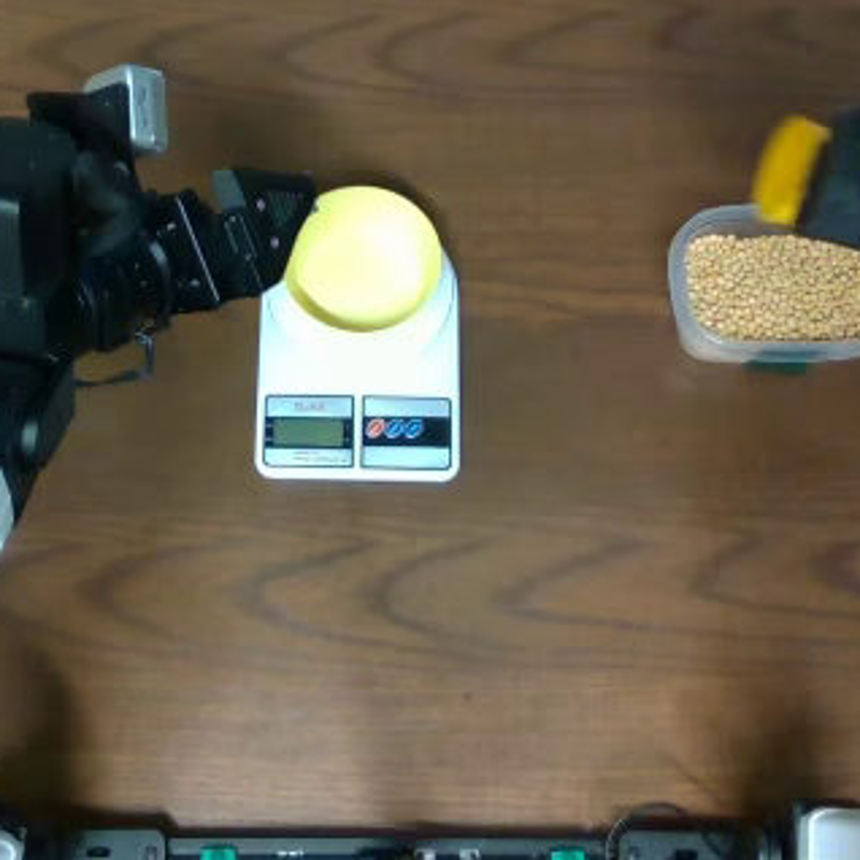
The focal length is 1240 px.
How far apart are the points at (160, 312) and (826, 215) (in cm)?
34.4
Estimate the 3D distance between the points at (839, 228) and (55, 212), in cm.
38.2
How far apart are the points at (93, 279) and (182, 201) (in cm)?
6.0
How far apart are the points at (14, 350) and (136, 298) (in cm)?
8.4
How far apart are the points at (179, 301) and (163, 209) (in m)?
0.053
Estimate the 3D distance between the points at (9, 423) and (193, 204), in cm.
16.5
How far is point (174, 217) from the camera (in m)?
0.629
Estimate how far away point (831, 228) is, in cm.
61.1
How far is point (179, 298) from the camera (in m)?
0.657
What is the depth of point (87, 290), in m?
0.610
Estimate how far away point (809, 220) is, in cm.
61.0
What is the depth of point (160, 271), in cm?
64.1
